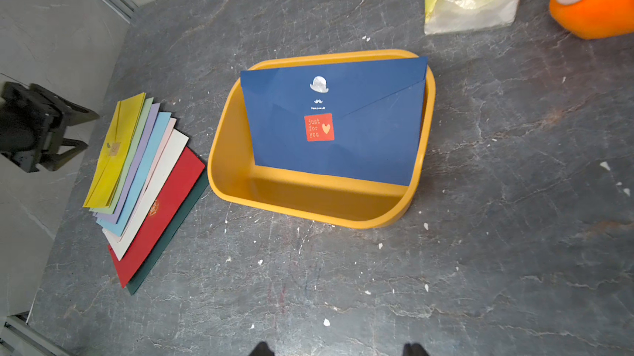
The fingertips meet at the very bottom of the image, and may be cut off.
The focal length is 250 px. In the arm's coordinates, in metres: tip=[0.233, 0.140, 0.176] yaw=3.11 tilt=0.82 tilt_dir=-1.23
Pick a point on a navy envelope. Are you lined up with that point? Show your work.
Navy envelope: pixel (370, 93)
Going straight down, the gripper lands at: (402, 315)
Error right in the image ≈ -0.009 m
Error up in the image ≈ 0.183 m
Image right, in the arm's axes = (cos(yaw), sin(yaw)) = (cos(3.11), sin(3.11)) = (-1.000, 0.032)
Image up, in the arm's axes = (-sin(yaw), cos(yaw)) = (-0.032, -1.000)
Move = error right · image right + error up · image up = -0.009 · (-1.000, 0.032) + 0.183 · (-0.032, -1.000) = (0.003, -0.183) m
Goal = tip + move = (0.233, 0.140) + (0.003, -0.183) = (0.236, -0.043) m
Length of the move = √(0.003² + (-0.183)²) = 0.183 m
Lined up (within 0.02 m)? 0.183 ≥ 0.02, so no
